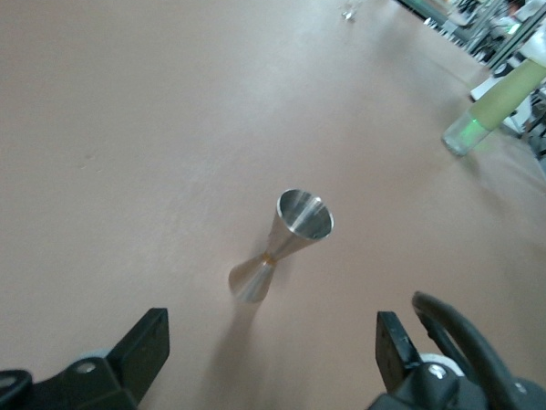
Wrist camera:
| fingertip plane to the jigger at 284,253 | 127 millimetres. |
